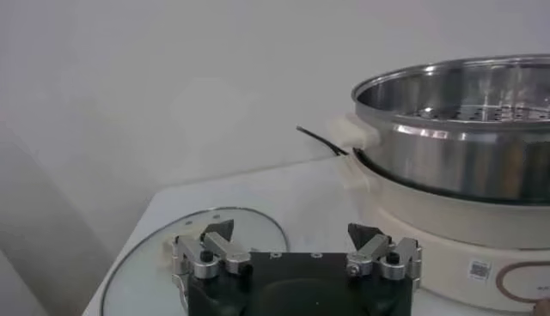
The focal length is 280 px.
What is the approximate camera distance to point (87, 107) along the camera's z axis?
0.577 meters

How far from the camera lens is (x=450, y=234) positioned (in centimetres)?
27.3

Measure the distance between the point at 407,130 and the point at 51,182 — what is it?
739 millimetres

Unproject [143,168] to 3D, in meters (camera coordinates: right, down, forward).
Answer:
(-0.301, 0.021, 0.640)

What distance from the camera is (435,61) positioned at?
0.596 meters

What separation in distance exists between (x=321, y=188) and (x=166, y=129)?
35.2 cm

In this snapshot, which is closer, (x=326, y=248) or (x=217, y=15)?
(x=326, y=248)

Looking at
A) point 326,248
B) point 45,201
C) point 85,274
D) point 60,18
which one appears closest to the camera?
point 326,248

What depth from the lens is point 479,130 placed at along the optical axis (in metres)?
0.219

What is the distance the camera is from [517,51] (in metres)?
0.608

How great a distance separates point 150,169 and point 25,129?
0.260 metres

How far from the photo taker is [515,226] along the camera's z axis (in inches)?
9.41

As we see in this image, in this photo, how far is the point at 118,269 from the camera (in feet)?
1.499

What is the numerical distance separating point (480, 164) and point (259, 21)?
452mm

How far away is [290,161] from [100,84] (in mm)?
424

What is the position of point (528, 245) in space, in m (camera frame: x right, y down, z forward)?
(0.221, 0.075, 0.246)

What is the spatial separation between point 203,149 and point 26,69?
1.197 feet

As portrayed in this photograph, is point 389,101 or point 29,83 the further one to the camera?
point 29,83

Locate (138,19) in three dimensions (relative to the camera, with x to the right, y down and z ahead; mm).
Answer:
(-256, -260, 520)

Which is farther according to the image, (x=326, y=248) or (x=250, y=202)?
(x=250, y=202)

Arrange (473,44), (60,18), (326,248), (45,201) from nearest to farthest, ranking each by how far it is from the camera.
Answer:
(326,248), (60,18), (473,44), (45,201)

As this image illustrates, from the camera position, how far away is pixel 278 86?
23.11 inches

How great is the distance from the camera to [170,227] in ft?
1.697
